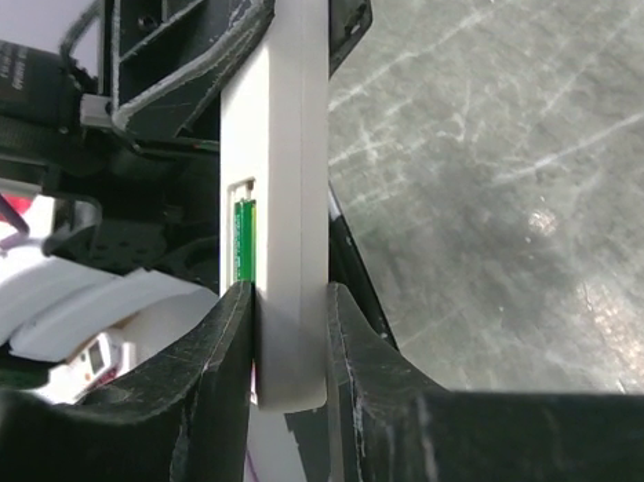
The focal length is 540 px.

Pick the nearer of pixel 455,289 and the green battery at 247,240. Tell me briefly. the green battery at 247,240
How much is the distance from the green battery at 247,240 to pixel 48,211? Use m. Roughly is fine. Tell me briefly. Somewhere around 0.23 meters.
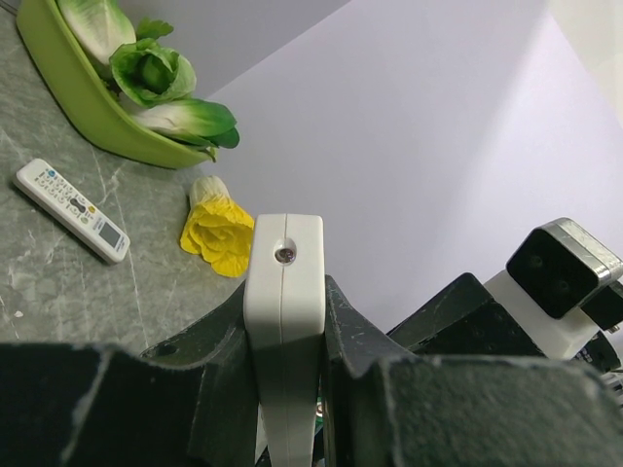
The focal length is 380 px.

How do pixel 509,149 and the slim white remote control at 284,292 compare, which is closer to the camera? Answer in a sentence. The slim white remote control at 284,292 is closer to the camera.
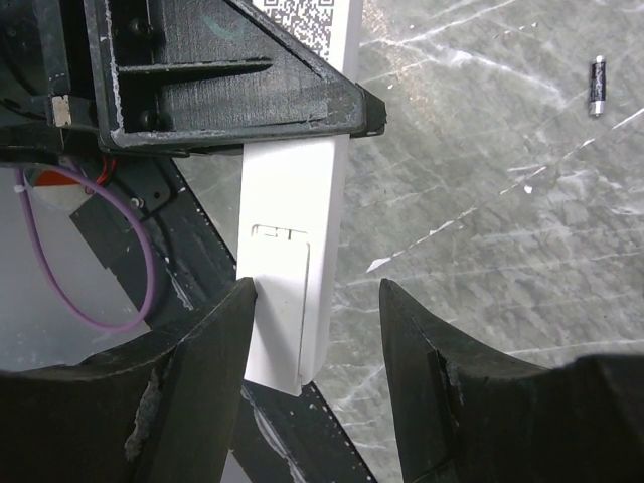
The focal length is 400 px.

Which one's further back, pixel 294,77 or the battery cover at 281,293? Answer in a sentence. The battery cover at 281,293 is further.
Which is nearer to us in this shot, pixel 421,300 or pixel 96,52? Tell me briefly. Going with pixel 96,52.
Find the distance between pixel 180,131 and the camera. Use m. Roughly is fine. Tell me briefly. About 0.14 meters.
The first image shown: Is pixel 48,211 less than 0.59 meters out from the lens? yes
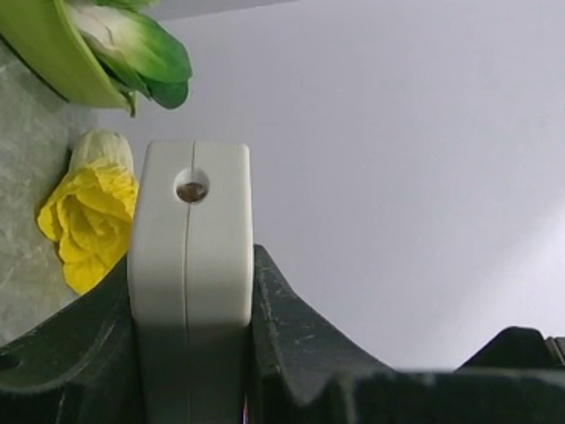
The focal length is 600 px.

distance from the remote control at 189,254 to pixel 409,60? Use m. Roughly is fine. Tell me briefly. Estimated: 0.94 meters.
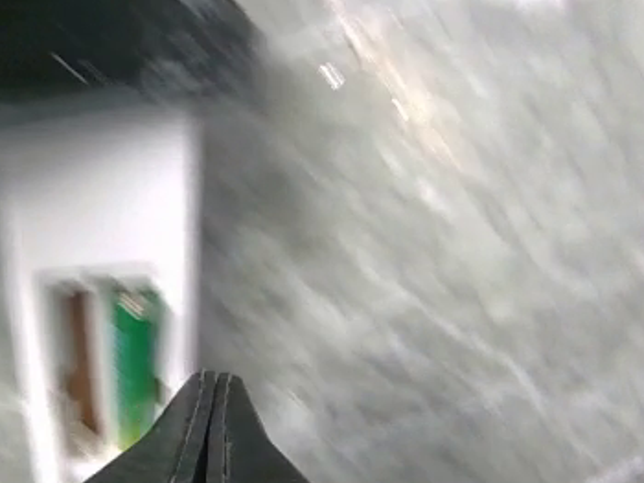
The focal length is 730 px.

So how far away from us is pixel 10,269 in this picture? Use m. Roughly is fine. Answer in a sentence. I'd say 0.20 meters.
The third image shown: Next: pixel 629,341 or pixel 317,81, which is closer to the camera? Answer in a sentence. It looks like pixel 317,81 is nearer.
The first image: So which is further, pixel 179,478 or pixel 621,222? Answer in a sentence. Pixel 621,222 is more distant.
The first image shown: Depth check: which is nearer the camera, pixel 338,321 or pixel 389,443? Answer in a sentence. I'd say pixel 389,443.
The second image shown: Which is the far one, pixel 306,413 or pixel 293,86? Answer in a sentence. My answer is pixel 293,86.
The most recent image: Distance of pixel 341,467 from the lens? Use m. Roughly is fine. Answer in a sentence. The camera is 0.19 meters from pixel 341,467.
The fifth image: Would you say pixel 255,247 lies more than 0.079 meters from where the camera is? yes
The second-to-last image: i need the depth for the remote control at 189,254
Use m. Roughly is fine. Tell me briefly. Estimated at 0.10 meters.
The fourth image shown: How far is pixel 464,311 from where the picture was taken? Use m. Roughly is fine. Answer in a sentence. The camera is 0.91 meters from pixel 464,311.
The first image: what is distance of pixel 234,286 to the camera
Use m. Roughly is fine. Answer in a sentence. It's roughly 0.14 meters from the lens.
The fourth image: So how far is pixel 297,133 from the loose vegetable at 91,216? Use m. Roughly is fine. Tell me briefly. Close to 0.41 meters.
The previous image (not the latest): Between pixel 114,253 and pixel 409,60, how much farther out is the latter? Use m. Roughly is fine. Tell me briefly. Close to 0.31 meters.
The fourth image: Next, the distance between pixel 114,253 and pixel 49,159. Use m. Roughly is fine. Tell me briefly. roughly 0.13 meters
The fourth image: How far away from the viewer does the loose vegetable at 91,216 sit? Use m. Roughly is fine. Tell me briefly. Approximately 0.63 meters.
